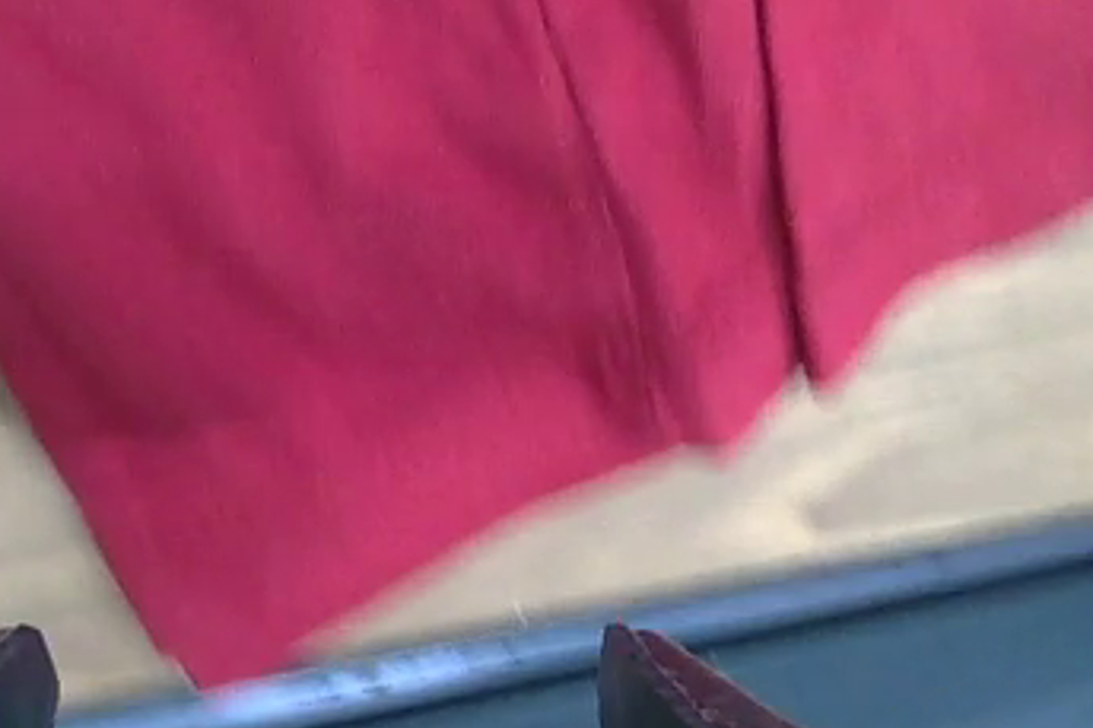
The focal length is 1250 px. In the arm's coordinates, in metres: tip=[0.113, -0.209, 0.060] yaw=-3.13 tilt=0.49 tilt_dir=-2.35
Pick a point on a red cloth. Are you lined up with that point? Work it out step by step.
Red cloth: at (395, 135)
Going straight down, the gripper lands at: (216, 466)
Error right in the picture ≈ 0.028 m
Error up in the picture ≈ 0.048 m
Picture right, in the arm's axes = (cos(yaw), sin(yaw)) = (cos(-3.13), sin(-3.13)) = (-1.000, -0.012)
Picture up, in the arm's axes = (-sin(yaw), cos(yaw)) = (0.012, -1.000)
Move = error right * picture right + error up * picture up = 0.028 * (-1.000, -0.012) + 0.048 * (0.012, -1.000) = (-0.027, -0.048) m
New position = tip + move = (0.113, -0.209) + (-0.027, -0.048) = (0.086, -0.257) m
Distance to move = sqrt((-0.027)^2 + (-0.048)^2) = 0.055 m
Lined up (within 0.02 m)? 0.055 >= 0.02, so no
